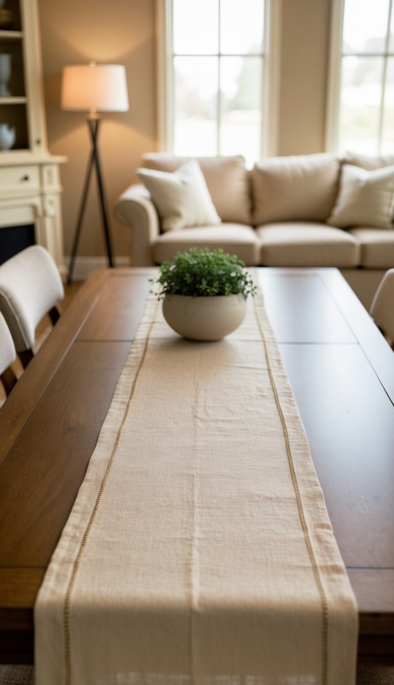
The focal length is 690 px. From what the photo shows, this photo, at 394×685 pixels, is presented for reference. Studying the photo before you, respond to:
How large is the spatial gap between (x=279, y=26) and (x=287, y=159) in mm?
1011

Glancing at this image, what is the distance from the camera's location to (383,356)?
165 centimetres

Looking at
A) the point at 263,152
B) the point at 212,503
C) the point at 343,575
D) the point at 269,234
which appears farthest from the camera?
the point at 263,152

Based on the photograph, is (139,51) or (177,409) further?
(139,51)

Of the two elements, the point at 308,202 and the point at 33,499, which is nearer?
the point at 33,499

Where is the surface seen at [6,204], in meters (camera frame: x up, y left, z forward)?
(0.92, 1.27, 4.58)

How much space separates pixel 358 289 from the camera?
4234mm

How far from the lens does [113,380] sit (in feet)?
5.02

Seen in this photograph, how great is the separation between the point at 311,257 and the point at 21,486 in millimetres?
3362

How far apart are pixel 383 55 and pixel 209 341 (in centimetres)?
416

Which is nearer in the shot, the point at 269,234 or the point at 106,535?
the point at 106,535

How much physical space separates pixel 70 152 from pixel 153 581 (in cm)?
482

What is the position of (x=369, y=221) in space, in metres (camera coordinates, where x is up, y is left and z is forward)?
(0.80, -1.13, 4.50)

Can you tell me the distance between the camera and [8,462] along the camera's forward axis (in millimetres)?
1163

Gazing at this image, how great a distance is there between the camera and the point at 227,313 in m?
1.70

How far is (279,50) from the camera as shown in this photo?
198 inches

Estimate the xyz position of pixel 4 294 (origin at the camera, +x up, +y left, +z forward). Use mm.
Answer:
(125, 498, 1776)

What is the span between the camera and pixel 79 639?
2.72 feet

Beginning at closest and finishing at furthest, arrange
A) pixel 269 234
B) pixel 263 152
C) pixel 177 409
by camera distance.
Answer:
pixel 177 409 < pixel 269 234 < pixel 263 152

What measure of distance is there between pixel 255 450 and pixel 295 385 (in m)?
0.33

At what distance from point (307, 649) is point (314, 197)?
13.8ft

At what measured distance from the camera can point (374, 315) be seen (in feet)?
7.12

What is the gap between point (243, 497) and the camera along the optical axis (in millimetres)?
1052
